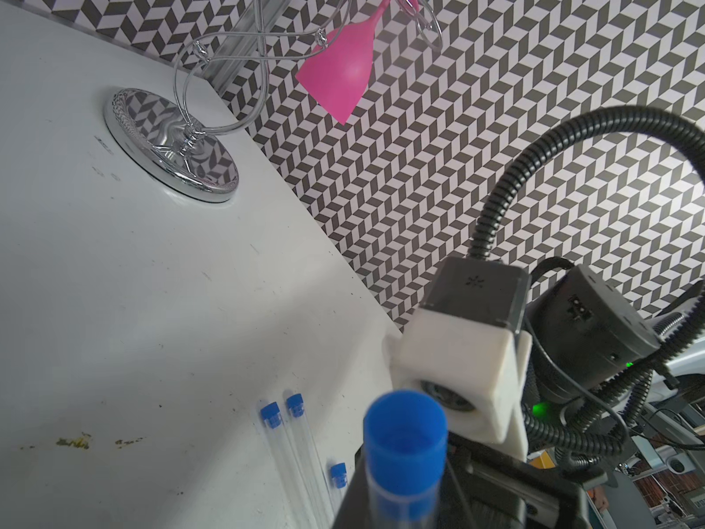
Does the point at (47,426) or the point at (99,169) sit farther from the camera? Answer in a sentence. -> Looking at the point at (47,426) and the point at (99,169), the one further back is the point at (99,169).
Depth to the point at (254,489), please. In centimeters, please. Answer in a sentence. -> The picture puts the point at (254,489) at a depth of 24.8 cm.
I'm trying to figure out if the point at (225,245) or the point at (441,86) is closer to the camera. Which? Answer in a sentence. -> The point at (225,245) and the point at (441,86) differ in depth, and the closer of them is the point at (225,245).
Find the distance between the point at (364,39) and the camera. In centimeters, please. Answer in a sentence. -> Measured from the camera, the point at (364,39) is 40.4 cm away.
